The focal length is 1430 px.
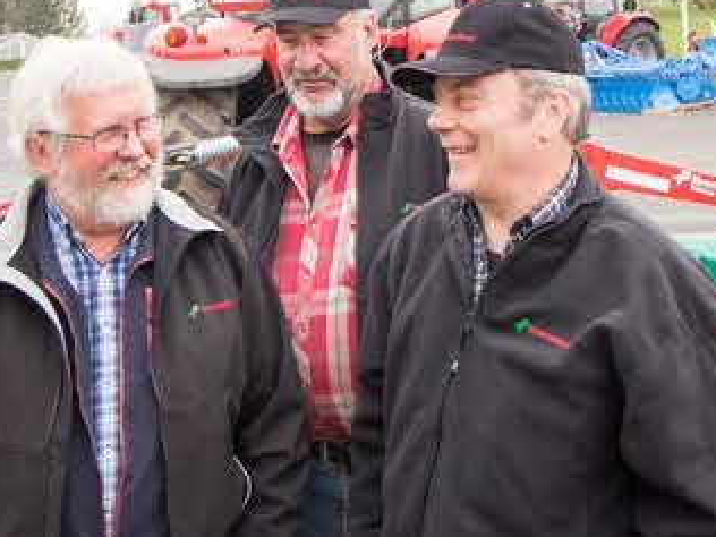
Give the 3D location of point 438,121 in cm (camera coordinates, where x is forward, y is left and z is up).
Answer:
(212, -12, 22)

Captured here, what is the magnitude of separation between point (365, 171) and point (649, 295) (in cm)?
89

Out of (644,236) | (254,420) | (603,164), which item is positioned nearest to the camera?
(644,236)

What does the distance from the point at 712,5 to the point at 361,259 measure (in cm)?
5254

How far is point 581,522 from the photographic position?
6.42 ft

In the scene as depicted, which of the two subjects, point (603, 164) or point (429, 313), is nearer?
point (429, 313)

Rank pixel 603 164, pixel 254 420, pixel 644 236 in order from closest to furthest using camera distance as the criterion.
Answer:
pixel 644 236
pixel 254 420
pixel 603 164

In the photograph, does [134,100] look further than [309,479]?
No

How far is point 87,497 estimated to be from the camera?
2161 millimetres

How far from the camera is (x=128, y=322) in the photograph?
222 cm

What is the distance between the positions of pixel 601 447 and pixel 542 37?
59 cm

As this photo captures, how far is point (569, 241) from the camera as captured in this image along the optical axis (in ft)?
6.61

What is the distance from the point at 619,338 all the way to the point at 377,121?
0.97 meters

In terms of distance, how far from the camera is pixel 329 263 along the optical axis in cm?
265

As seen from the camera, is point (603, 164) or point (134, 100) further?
point (603, 164)

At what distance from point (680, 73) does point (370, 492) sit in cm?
2080

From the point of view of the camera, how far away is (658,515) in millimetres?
1906

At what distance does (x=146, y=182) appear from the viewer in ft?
7.30

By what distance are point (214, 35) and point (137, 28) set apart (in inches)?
402

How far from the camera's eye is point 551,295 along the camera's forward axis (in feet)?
6.48

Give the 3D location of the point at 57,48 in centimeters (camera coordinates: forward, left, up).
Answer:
(222, 46, 34)

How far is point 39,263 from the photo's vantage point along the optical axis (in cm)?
219

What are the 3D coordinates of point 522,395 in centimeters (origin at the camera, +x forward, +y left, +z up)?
(194, -22, -17)
